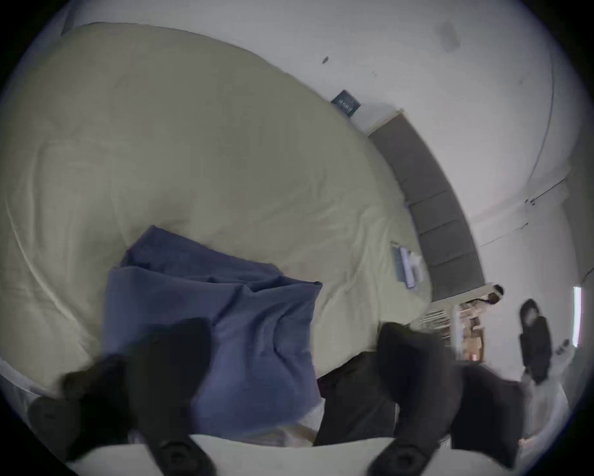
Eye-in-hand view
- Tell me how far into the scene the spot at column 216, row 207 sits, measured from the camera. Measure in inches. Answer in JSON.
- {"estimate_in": 8.6}
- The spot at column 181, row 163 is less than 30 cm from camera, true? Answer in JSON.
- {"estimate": true}
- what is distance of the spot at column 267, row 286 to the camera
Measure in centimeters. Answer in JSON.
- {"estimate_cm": 20.9}
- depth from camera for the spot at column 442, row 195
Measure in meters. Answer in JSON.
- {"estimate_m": 0.708}
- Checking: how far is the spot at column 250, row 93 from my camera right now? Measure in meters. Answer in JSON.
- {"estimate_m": 0.370}
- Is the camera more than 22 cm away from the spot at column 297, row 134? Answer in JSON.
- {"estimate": true}
